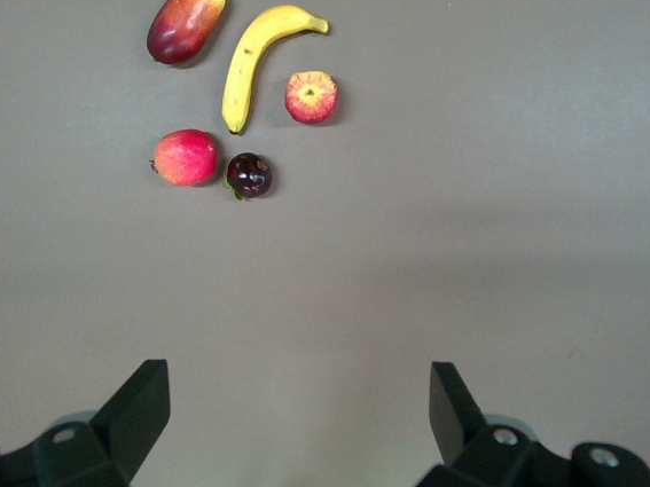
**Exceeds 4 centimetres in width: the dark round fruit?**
yes

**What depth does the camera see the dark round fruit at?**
about 57.8 centimetres

